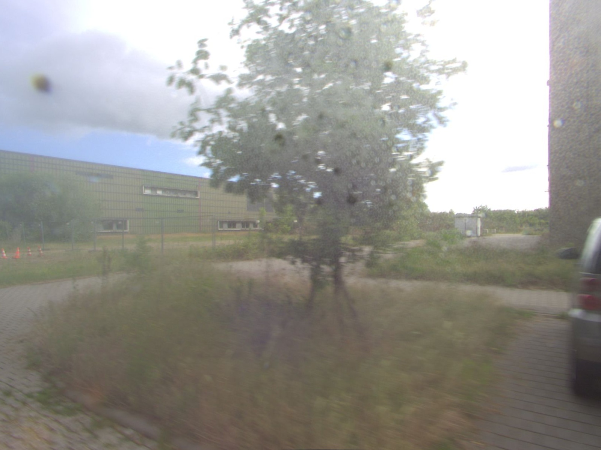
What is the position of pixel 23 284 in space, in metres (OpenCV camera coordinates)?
(-7.50, 1.57, 10.43)

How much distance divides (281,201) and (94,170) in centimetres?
5575

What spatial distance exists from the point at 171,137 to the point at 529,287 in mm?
7519

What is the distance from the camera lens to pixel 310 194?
19.9ft

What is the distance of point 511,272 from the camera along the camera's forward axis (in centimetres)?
802

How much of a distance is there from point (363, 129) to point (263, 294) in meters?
4.31

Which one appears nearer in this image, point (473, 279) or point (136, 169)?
point (473, 279)

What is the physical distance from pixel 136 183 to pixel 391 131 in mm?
60413

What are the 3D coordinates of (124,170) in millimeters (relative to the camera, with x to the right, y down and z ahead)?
(-26014, -7867, 56564)

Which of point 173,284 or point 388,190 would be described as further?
point 173,284

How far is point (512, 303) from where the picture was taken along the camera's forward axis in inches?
250

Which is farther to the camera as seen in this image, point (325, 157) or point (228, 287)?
point (228, 287)

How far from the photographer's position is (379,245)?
4.58m

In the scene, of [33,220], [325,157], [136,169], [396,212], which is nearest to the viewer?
[325,157]

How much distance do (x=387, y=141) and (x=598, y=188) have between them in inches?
531

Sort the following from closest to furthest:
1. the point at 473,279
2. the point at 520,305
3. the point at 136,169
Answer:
the point at 520,305
the point at 473,279
the point at 136,169

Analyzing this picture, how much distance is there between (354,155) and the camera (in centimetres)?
371

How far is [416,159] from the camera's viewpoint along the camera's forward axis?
353cm

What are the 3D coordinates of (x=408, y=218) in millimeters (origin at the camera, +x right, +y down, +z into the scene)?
(1339, -77, 4488)

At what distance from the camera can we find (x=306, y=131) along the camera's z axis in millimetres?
3318

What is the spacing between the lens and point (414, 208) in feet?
13.6

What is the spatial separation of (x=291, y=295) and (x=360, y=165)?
139 inches

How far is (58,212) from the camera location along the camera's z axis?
34.6 meters
